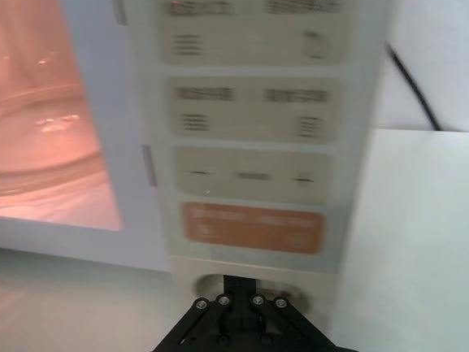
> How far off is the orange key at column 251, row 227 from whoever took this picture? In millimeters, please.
The orange key at column 251, row 227 sits about 133 mm away.
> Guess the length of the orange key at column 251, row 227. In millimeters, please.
58 mm or so.
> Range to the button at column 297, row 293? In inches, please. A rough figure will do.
I'd estimate 6 in.
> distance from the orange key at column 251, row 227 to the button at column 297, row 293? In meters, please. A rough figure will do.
roughly 0.05 m
